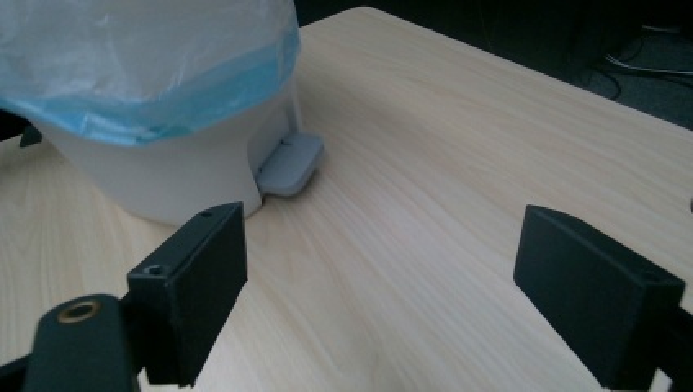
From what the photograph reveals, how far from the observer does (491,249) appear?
0.256 meters

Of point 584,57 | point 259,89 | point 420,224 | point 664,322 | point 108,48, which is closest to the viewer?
point 664,322

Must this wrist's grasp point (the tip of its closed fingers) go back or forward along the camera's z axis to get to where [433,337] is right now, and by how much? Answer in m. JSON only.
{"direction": "forward", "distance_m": 0.106}

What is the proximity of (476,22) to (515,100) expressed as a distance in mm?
1311

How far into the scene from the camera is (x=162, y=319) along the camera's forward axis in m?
0.065

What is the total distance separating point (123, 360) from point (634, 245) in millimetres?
307

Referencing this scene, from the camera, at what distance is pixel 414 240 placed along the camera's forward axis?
0.268 meters

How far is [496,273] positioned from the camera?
0.797ft

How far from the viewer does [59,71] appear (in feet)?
0.584

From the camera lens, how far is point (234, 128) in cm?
23.6

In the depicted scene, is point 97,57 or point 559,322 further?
point 97,57

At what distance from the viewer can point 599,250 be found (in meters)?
0.072

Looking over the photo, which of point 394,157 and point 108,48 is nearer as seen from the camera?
point 108,48

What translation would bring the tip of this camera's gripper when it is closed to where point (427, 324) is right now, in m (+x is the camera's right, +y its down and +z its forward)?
(0.043, 0.072, 0.112)

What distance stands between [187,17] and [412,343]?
0.753ft

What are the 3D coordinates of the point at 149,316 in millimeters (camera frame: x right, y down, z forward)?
(-36, 22, 65)

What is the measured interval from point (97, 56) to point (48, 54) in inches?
0.90

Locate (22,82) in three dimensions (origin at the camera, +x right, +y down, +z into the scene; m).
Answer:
(-0.164, -0.058, 0.179)

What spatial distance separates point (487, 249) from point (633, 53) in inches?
77.37

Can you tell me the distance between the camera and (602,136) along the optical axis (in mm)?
326

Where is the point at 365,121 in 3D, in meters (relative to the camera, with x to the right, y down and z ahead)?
(0.021, -0.080, 0.375)

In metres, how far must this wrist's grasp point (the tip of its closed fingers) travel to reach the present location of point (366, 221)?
0.173

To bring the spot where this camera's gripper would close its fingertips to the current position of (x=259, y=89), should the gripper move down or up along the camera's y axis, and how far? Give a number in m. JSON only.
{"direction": "up", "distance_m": 0.077}

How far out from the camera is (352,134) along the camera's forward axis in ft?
1.191

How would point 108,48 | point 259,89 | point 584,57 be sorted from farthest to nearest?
point 584,57 > point 259,89 > point 108,48

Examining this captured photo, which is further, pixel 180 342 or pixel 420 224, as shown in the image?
pixel 420 224

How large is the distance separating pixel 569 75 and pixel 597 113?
1.335 m
